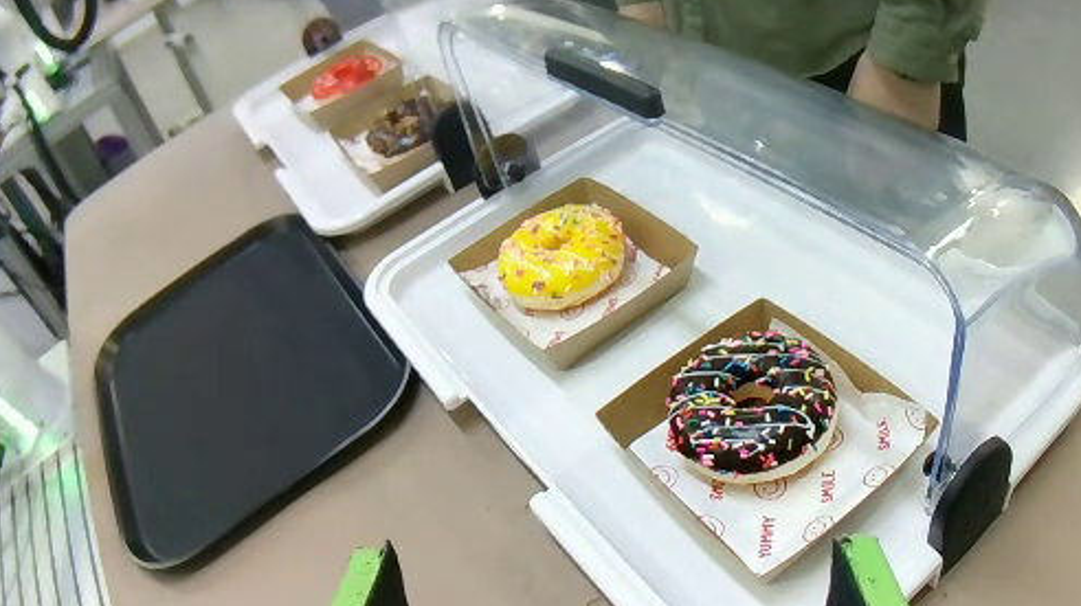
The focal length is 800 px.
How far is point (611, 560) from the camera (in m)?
0.382
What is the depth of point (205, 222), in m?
0.755
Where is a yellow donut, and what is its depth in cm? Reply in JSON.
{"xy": [565, 253], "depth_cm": 51.8}
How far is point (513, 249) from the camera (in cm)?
53.5
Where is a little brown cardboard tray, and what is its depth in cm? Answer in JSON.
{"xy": [570, 334], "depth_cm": 48.4}
